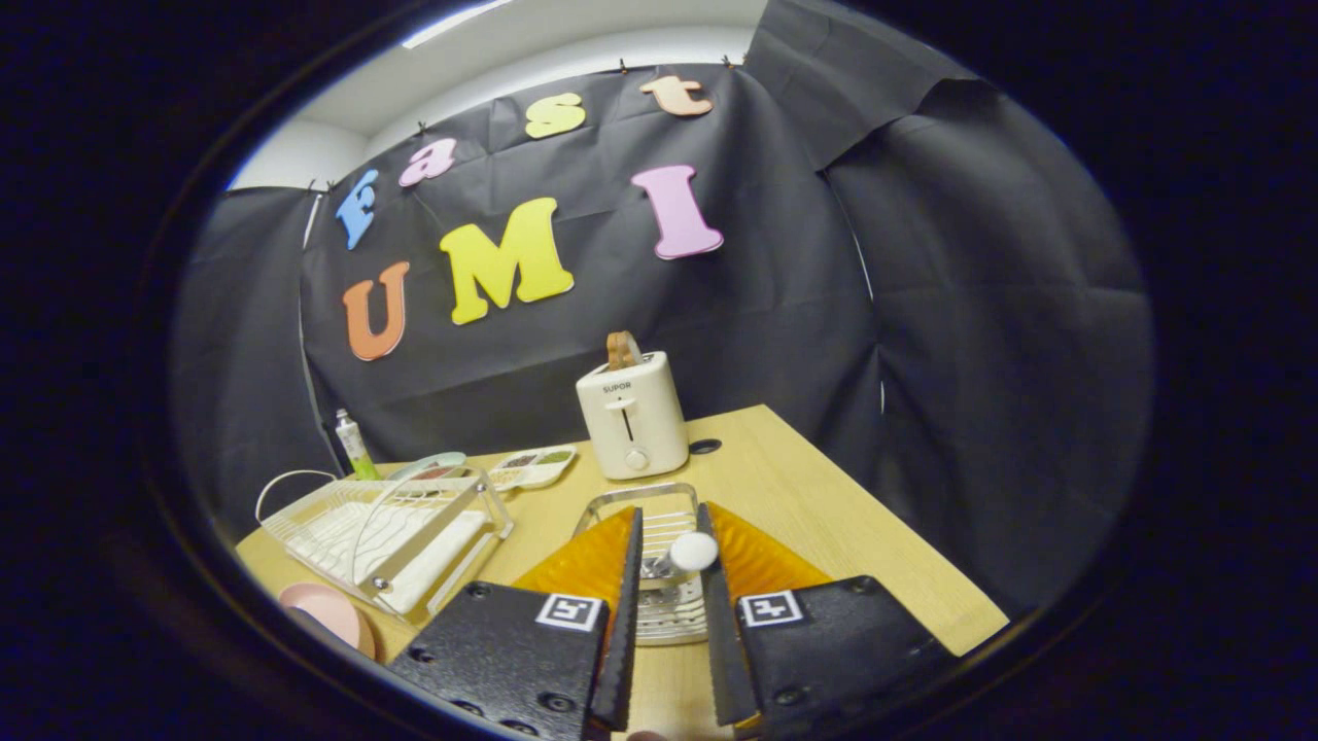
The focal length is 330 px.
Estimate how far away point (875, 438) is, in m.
0.78
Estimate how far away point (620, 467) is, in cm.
41.7
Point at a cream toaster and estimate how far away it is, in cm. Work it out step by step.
Pixel: (632, 416)
Edges: (587, 426), (678, 401)
Size in the image = √((678 - 587)² + (426 - 401)²) = 94 px
True size ≈ 12.3 cm
Depth = focal length × true size / size in the image = 330 × 12.3 / 94 = 43.2 cm
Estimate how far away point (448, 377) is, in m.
0.75
